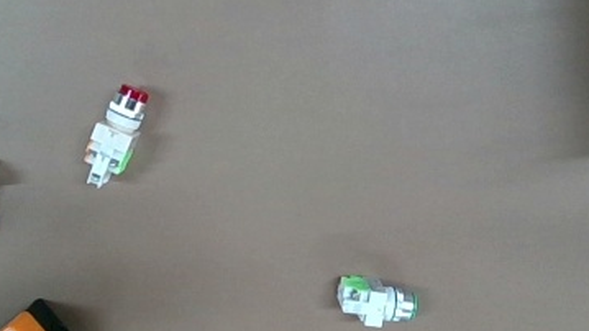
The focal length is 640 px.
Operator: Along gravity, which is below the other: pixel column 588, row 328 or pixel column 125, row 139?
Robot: pixel column 588, row 328
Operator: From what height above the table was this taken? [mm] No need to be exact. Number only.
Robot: 525
